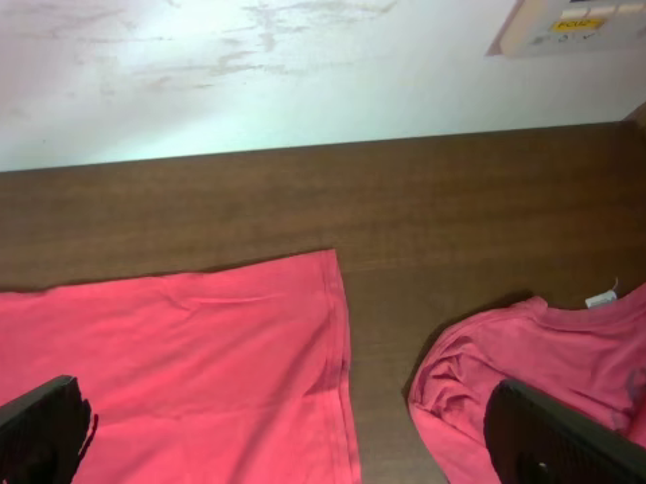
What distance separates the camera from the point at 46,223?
43.3 centimetres

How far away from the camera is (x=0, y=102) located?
0.346 metres

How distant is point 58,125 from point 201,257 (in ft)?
0.601

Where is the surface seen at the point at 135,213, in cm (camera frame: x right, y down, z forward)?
(-19.8, -3.1, 44.6)

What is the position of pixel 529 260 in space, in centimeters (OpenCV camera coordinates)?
(21.1, 1.9, 46.7)

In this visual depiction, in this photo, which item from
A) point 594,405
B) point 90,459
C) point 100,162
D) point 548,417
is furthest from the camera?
point 100,162

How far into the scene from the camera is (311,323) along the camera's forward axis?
16.72 inches

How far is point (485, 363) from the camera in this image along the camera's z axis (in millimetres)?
423

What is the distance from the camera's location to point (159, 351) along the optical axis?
0.404 m

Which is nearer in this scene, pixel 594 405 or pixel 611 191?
pixel 594 405

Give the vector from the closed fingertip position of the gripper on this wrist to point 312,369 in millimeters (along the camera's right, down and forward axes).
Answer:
(-2, 85, 316)

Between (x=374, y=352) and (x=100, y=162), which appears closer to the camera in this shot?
(x=374, y=352)

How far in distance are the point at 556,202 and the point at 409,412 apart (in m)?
0.276

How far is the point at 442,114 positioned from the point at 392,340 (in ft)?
0.787

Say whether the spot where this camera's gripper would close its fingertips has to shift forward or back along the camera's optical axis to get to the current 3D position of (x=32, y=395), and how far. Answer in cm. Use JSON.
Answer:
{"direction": "back", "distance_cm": 1.9}

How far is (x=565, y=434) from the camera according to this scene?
0.243ft

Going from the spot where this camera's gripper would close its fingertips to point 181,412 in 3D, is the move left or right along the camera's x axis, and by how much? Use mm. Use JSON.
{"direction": "left", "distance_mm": 121}

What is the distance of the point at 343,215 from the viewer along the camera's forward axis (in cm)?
46.4

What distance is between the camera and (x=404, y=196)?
47.7cm

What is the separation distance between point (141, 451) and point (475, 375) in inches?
12.25

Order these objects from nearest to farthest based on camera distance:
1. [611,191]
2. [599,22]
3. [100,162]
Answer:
[599,22]
[100,162]
[611,191]

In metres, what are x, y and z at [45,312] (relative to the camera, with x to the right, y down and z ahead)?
(-0.272, 0.069, 0.404)

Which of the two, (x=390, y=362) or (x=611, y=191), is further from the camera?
(x=611, y=191)

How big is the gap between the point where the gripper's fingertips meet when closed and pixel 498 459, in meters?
0.046

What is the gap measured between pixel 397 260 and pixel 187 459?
27.3cm

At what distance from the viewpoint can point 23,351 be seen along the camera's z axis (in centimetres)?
39.2

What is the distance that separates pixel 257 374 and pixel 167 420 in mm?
91
